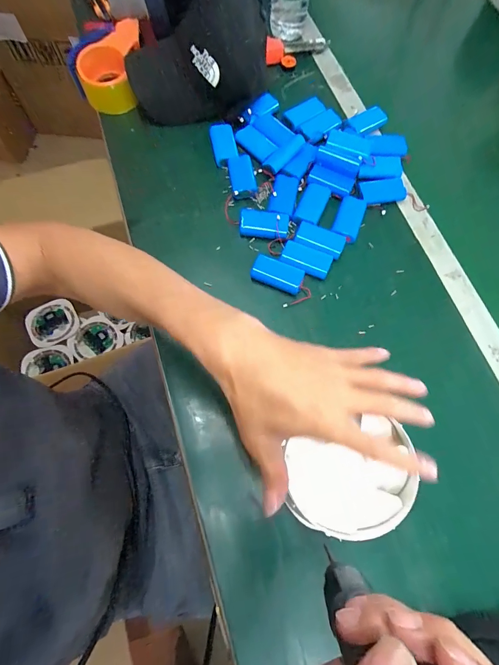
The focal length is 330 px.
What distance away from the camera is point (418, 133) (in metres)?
1.008

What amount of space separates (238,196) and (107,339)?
660mm

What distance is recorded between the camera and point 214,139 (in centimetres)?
54.9

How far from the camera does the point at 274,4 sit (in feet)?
1.971

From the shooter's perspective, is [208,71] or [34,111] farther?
[34,111]

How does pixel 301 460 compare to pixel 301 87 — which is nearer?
pixel 301 460

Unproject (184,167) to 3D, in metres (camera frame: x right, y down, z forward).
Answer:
(-0.112, -0.284, 0.574)

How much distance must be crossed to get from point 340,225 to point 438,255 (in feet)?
0.486

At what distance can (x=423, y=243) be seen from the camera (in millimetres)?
484

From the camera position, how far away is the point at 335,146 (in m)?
0.491

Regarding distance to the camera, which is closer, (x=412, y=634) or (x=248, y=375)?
(x=412, y=634)

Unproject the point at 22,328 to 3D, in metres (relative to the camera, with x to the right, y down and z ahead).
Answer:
(-0.637, -0.011, 0.937)

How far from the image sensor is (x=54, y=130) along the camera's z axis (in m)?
0.577

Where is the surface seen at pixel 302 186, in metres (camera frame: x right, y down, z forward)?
(0.081, -0.223, 0.511)

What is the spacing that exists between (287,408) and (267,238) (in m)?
0.305

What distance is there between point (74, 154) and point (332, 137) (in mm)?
464

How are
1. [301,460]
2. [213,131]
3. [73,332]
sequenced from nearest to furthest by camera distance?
[301,460], [213,131], [73,332]

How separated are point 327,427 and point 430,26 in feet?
3.670

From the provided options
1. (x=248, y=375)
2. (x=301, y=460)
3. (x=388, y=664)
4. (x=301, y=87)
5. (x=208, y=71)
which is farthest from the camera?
(x=301, y=87)

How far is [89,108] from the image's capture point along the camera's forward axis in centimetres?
55.5

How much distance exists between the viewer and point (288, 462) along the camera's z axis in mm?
300

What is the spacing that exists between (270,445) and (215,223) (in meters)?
0.430

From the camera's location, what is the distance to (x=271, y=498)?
240 millimetres
